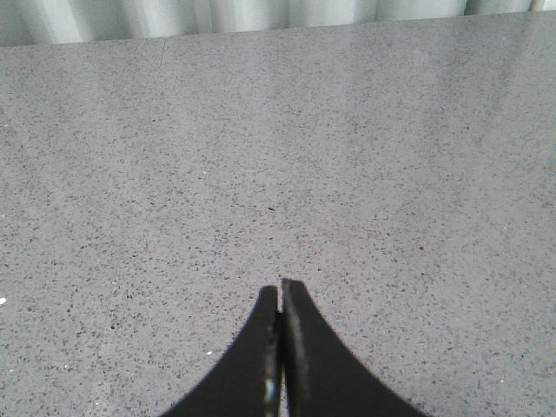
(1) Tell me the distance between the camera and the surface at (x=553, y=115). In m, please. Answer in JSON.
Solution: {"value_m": 0.46}
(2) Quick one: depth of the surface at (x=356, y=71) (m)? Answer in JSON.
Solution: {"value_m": 0.54}
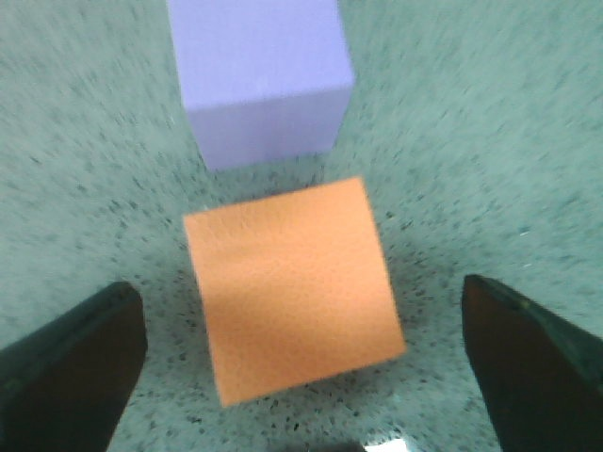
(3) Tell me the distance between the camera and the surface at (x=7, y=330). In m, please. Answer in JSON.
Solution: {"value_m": 0.19}
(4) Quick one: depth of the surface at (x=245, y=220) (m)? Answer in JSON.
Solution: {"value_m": 0.15}
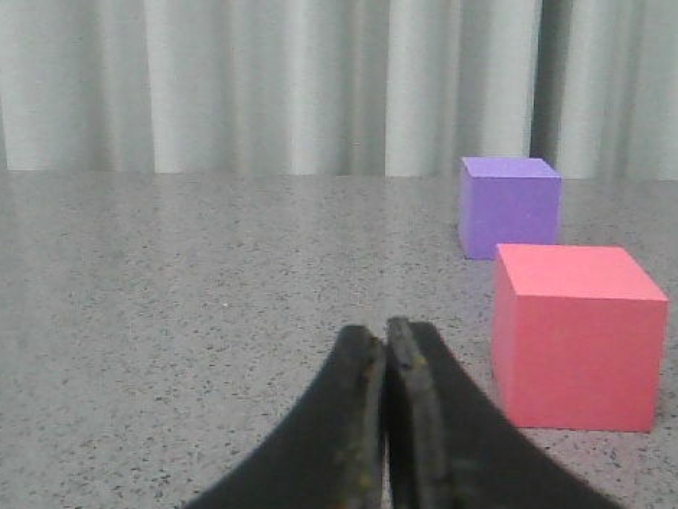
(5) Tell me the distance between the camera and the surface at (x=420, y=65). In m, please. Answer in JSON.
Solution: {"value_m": 0.67}
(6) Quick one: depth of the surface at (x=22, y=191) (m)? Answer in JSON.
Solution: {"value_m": 0.65}
